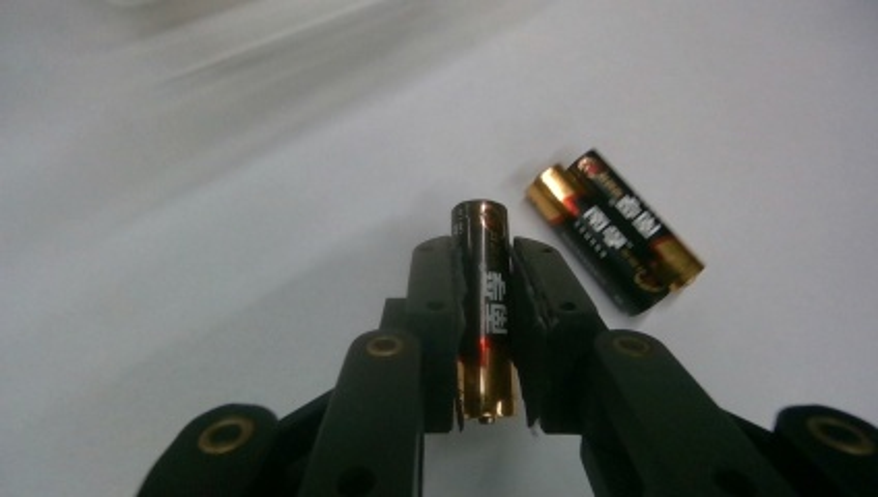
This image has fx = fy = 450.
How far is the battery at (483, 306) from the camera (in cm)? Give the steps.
Physical size ≈ 4.6 cm
Edge pixels: (479, 201), (488, 422)
Apparent size = √((488 - 479)² + (422 - 201)²) = 221 px
Depth = focal length × physical size / apparent size = 450 × 4.6 / 221 = 9.4 cm
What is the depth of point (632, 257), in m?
0.13
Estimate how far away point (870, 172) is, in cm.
18.3
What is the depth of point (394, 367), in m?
0.06
